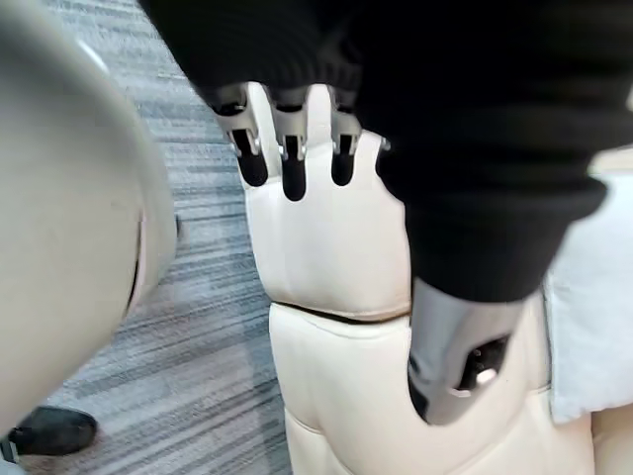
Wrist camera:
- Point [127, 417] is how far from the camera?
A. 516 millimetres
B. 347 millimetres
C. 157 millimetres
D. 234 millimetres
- A. 516 millimetres
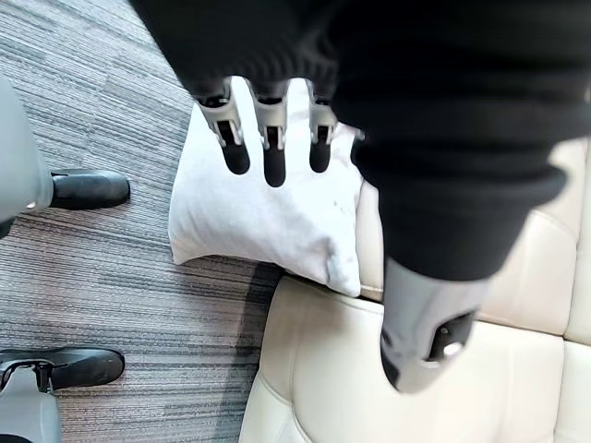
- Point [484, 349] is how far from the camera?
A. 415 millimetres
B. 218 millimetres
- A. 415 millimetres
